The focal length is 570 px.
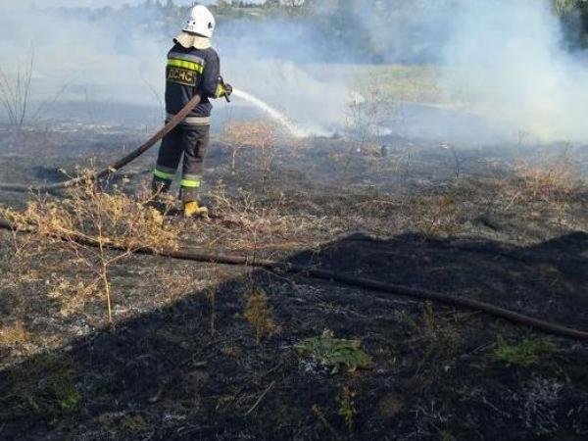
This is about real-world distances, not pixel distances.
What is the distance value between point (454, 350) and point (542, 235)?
251 cm

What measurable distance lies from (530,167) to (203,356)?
5753 millimetres

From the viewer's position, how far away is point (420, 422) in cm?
247

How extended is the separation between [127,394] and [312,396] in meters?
0.87

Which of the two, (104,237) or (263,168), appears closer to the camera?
(104,237)

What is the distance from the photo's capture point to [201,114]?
5.20 metres

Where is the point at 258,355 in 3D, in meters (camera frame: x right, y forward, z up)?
(-0.19, 2.96, -0.70)

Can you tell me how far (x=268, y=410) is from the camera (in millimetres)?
2566

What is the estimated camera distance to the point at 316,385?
8.90 ft

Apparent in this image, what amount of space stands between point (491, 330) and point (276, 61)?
57.0 feet

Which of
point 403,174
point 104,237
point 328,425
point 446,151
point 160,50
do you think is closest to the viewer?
point 328,425

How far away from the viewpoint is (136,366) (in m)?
2.86

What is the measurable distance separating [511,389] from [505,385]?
0.10 ft

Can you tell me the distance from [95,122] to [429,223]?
26.1 feet

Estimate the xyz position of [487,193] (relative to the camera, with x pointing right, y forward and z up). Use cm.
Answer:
(215, 630, 30)

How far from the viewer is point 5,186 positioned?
228 inches

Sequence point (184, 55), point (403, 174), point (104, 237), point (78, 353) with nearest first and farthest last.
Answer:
1. point (78, 353)
2. point (104, 237)
3. point (184, 55)
4. point (403, 174)

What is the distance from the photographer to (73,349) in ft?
9.82

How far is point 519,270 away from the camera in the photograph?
13.6 ft

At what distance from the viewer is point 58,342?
3045mm

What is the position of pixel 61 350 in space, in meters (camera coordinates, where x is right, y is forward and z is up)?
(-1.22, 2.98, -0.68)

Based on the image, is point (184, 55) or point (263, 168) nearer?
point (184, 55)

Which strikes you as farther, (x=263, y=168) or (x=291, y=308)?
(x=263, y=168)
